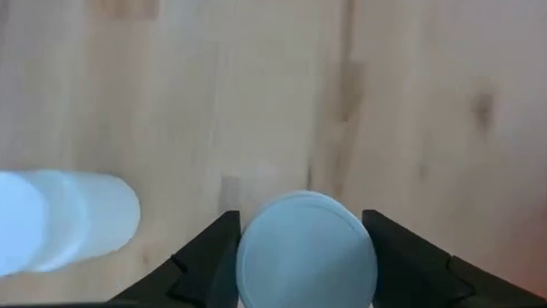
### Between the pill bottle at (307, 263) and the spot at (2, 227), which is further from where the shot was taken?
The spot at (2, 227)

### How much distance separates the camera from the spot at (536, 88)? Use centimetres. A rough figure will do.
18 centimetres

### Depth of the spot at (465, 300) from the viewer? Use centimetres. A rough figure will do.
6 centimetres

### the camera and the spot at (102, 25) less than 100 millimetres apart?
No

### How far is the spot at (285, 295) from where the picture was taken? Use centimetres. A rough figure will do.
9 centimetres

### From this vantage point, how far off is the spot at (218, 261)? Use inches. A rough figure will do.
3 inches

